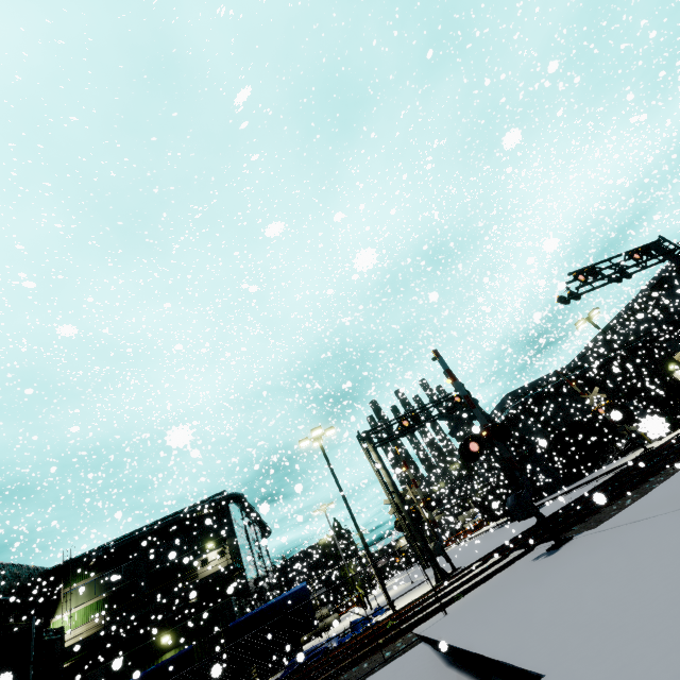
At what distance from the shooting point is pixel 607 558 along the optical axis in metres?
6.48

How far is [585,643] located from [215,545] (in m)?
36.0

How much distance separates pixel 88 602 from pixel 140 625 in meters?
6.65

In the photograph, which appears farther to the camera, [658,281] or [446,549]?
[446,549]

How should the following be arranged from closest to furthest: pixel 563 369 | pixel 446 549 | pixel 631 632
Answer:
pixel 631 632
pixel 563 369
pixel 446 549

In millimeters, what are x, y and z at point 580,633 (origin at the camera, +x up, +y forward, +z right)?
(-3679, 4258, 3014)

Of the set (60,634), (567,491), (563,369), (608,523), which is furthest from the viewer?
(563,369)

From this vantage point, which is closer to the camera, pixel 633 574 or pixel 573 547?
pixel 633 574

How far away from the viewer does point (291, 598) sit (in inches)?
674

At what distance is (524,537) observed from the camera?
52.1 feet

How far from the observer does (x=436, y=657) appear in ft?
26.2

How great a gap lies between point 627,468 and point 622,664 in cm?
2228

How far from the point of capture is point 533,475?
4191 cm

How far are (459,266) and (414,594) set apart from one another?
61.5 ft

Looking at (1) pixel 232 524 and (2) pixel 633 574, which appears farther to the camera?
(1) pixel 232 524

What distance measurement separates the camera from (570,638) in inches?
169

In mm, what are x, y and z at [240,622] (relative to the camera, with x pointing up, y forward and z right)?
(-13729, 16547, -4835)

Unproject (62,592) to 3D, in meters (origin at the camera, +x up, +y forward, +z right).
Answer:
(-22.00, 29.64, -24.22)

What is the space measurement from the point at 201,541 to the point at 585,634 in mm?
36641

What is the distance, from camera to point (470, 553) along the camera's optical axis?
29.7 metres

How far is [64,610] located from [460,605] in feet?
122

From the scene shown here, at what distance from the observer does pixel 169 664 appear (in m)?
15.6

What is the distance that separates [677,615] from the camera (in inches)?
137
